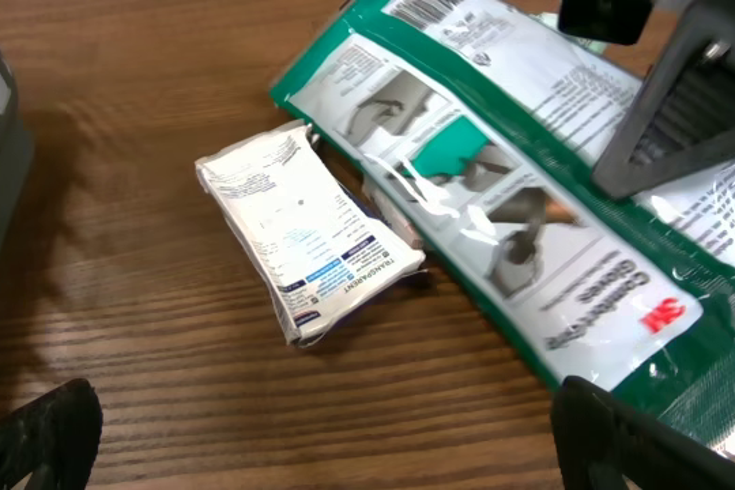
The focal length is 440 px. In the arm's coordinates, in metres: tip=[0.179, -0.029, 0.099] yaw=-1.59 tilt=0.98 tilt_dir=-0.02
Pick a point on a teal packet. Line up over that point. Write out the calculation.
Teal packet: pixel (622, 306)
Spot straight below the gripper: (323, 452)
Gap right in the picture ≈ 0.123 m
Gap up in the picture ≈ 0.052 m
Picture right, in the arm's axes = (cos(yaw), sin(yaw)) = (cos(-1.59), sin(-1.59)) = (-0.019, -1.000)
Picture up, in the arm's axes = (-sin(yaw), cos(yaw)) = (1.000, -0.019)
Move = gap right · picture right + gap up · picture up = 0.123 · (-0.019, -1.000) + 0.052 · (1.000, -0.019) = (0.050, -0.124) m
New position = tip + move = (0.179, -0.029) + (0.050, -0.124) = (0.229, -0.153) m
Distance to move = √(0.050² + (-0.124)²) = 0.134 m
Lined up before the move (within 0.02 m)? 0.134 ≥ 0.02, so no
